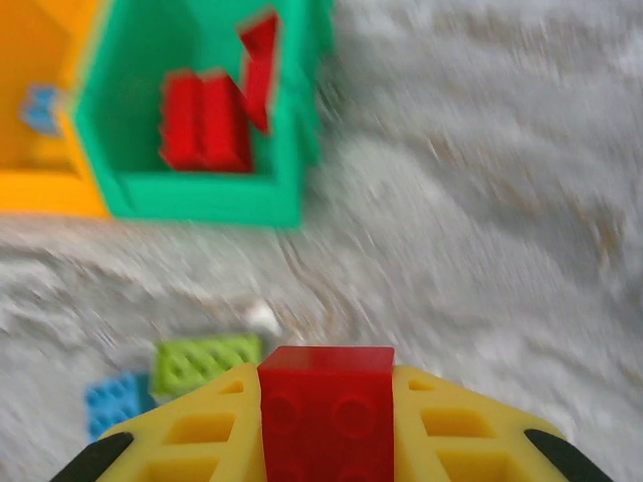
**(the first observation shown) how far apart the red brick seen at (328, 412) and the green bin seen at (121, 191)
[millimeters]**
201

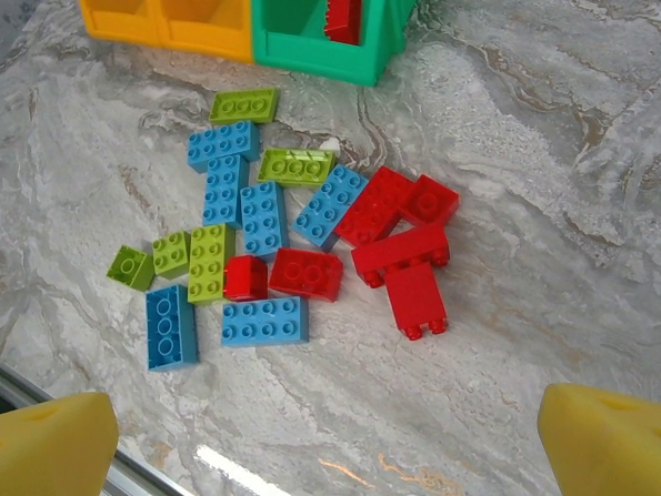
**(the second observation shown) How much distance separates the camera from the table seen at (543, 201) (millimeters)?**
308

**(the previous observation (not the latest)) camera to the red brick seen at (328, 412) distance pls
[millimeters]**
75

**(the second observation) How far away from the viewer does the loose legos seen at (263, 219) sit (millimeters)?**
344

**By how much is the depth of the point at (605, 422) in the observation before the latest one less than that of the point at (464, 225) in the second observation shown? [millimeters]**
130

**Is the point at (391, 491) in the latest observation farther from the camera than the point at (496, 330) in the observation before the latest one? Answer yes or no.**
yes

